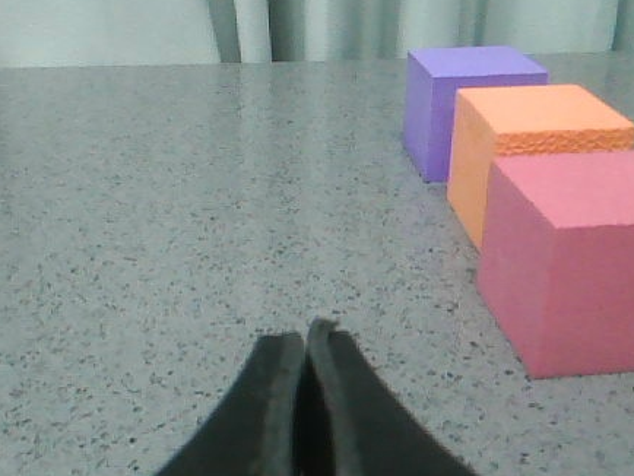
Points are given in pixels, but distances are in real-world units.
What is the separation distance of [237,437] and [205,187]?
1.028 ft

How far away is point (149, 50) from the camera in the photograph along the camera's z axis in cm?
60.9

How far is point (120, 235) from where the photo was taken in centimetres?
34.0

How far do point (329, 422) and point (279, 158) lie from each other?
1.122 feet

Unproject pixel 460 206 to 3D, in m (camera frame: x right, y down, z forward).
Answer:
(0.070, -0.015, 0.350)

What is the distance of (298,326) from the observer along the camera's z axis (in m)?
0.274

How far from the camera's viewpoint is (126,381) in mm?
246

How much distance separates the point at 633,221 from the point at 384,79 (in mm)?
373

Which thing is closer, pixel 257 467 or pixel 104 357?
pixel 257 467

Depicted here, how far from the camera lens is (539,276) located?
23.5cm

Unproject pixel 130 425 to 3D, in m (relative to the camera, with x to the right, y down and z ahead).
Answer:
(-0.058, 0.059, 0.227)

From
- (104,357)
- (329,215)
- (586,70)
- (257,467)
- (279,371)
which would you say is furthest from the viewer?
(586,70)

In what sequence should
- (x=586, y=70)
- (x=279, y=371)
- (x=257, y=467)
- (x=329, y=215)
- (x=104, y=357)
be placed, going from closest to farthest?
(x=257, y=467) → (x=279, y=371) → (x=104, y=357) → (x=329, y=215) → (x=586, y=70)

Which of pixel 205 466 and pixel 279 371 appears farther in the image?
pixel 279 371

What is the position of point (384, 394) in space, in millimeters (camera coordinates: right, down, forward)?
(9, 21, 97)

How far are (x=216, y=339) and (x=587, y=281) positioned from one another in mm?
130

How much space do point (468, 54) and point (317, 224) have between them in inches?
5.61

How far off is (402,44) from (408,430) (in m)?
0.590

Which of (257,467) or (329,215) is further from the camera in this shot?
(329,215)

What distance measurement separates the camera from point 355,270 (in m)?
0.309

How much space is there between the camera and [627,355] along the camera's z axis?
246mm

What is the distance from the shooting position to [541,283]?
0.768ft

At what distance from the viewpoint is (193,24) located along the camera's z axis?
0.602 meters
